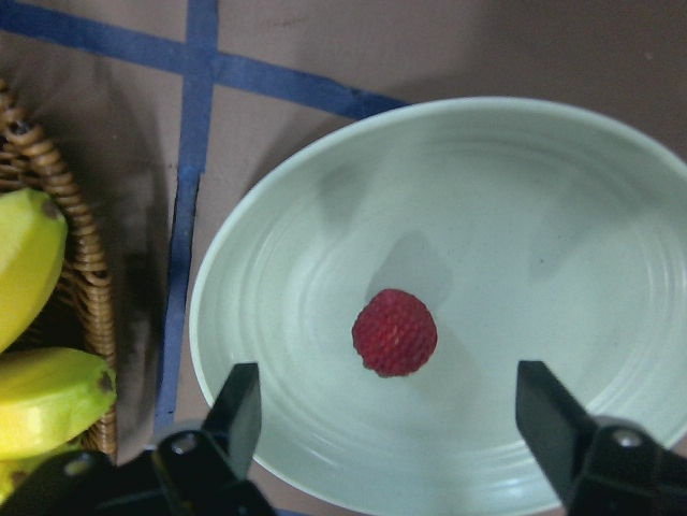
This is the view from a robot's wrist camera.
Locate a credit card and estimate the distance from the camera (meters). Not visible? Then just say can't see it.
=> can't see it
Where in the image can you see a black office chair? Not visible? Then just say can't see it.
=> can't see it
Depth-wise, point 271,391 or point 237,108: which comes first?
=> point 237,108
